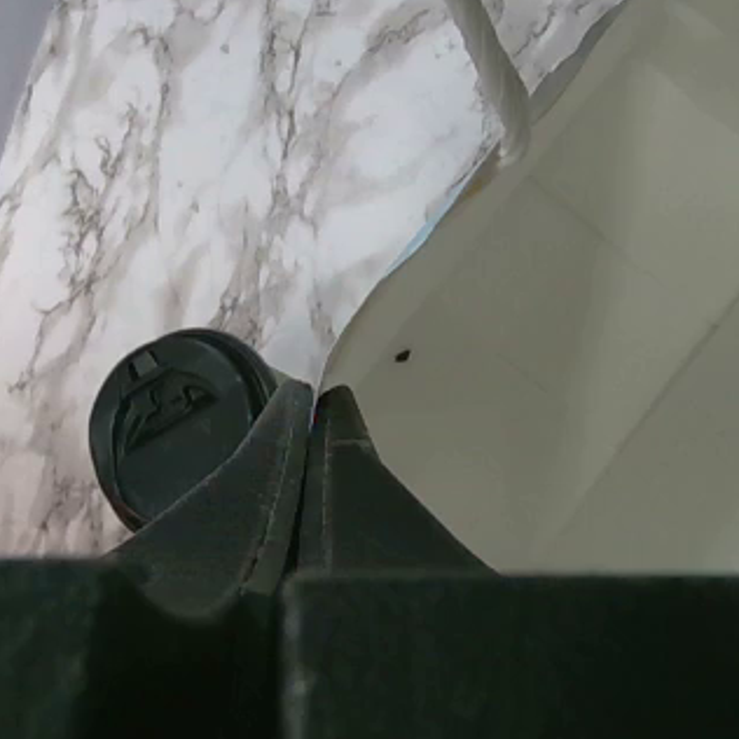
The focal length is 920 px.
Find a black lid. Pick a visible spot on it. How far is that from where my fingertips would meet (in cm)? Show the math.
Where the fingertips would meet: pixel (317, 405), depth ≈ 14.9 cm
Black lid: pixel (181, 401), depth ≈ 37.2 cm
Ahead = object depth - fingertip depth = 37.2 - 14.9 = 22.3 cm
Right of the fingertips ≈ -6.5 cm
Down from the fingertips ≈ 2.7 cm
Total distance = √(ahead² + right² + down²) = √(22.3² + (-6.5)² + 2.7²) = 23.4 cm
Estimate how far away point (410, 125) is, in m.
0.493
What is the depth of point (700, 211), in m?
0.392
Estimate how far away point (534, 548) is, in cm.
39.2
